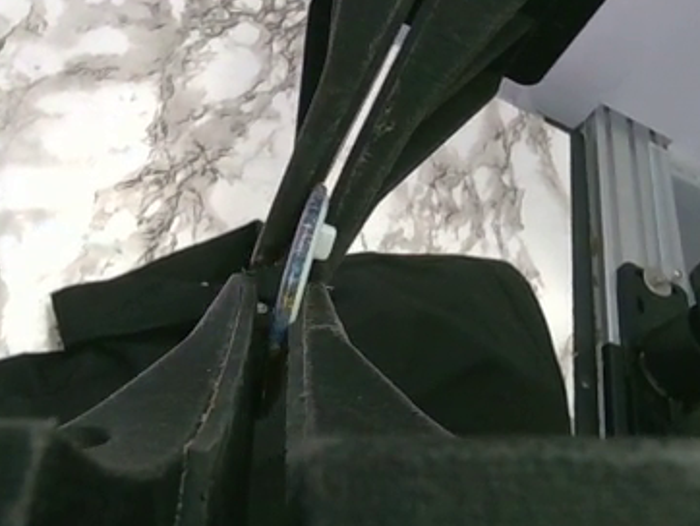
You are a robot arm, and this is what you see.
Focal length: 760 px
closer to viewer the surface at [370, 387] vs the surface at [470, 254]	The surface at [370, 387].
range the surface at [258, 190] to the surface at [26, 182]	16.0 centimetres.
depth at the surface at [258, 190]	54.6 centimetres.
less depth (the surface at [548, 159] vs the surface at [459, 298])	The surface at [459, 298].
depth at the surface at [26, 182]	46.5 centimetres.
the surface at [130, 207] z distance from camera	48.9 centimetres.
